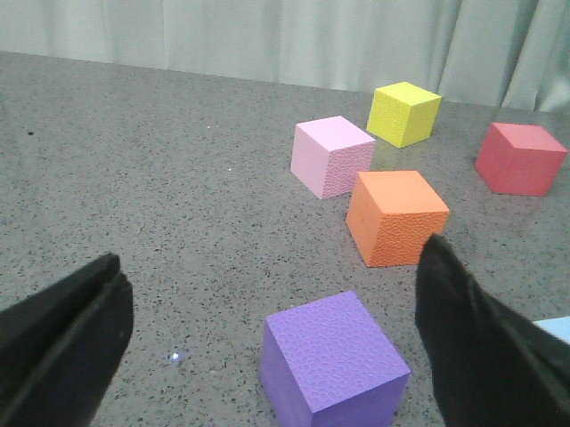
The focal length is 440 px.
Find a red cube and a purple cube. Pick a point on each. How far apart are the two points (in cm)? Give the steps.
Red cube: at (521, 157), depth: about 46.8 cm
Purple cube: at (333, 371), depth: about 22.7 cm
Difference across the image: about 26.1 cm
Depth difference = 46.8 - 22.7 = 24.1 cm
Total distance = sqrt(difference across the image^2 + depth difference^2) = sqrt(26.1^2 + 24.1^2) = 35.5 cm
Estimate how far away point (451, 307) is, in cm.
9.1
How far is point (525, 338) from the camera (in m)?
0.072
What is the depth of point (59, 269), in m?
0.341
